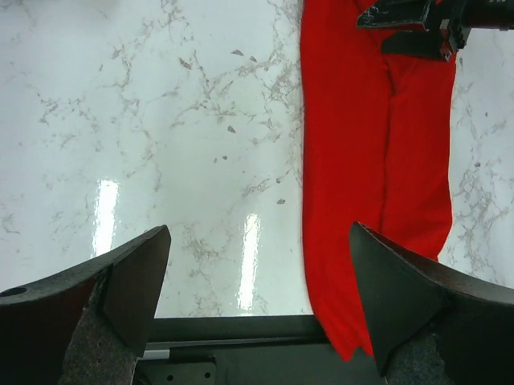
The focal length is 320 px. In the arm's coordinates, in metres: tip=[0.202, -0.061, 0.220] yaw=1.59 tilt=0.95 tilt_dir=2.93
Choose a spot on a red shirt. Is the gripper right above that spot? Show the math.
Red shirt: pixel (373, 176)
Going straight down, the gripper lands at: (201, 216)
Offset right in the picture ≈ 0.229 m
Offset up in the picture ≈ 0.050 m
Picture right, in the arm's axes = (cos(yaw), sin(yaw)) = (cos(1.59), sin(1.59)) = (-0.019, 1.000)
Picture up, in the arm's axes = (-sin(yaw), cos(yaw)) = (-1.000, -0.019)
Move = offset right × picture right + offset up × picture up = 0.229 × (-0.019, 1.000) + 0.050 × (-1.000, -0.019) = (-0.054, 0.228) m
Goal = tip + move = (0.202, -0.061) + (-0.054, 0.228) = (0.148, 0.167) m
Distance to move = √((-0.054)² + 0.228²) = 0.234 m
Lined up (within 0.02 m)? 0.234 ≥ 0.02, so no
